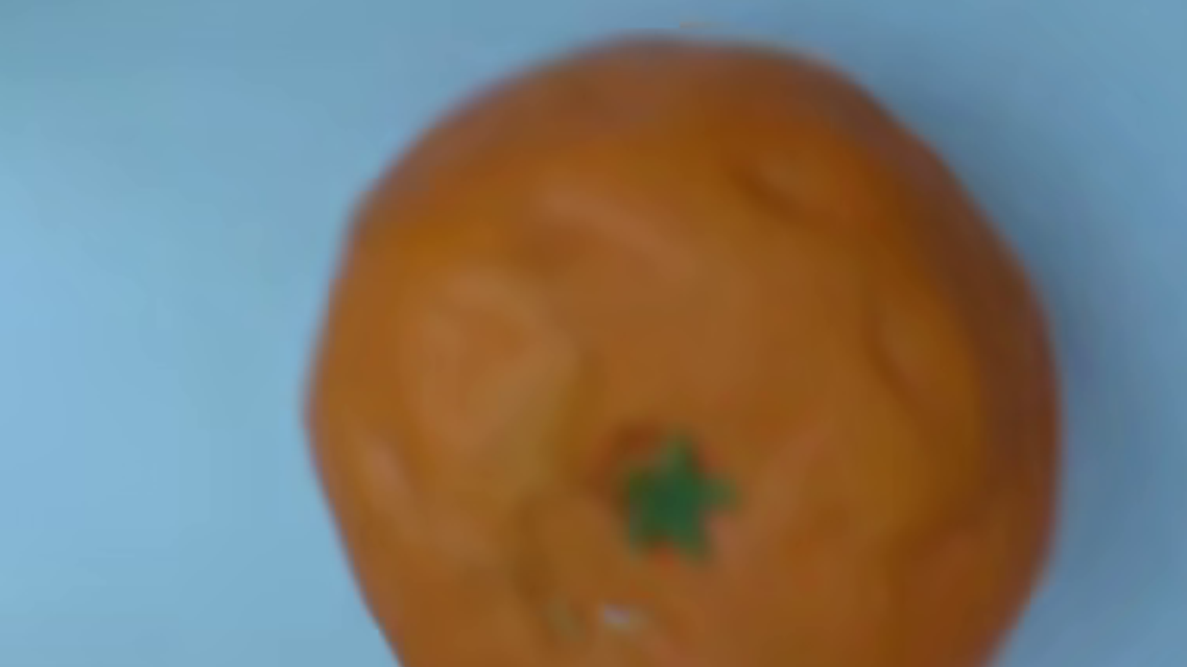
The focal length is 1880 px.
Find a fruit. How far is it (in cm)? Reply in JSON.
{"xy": [687, 399], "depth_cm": 15.6}
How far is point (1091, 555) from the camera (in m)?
0.213
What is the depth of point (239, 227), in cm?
21.2
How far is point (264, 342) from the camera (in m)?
0.214
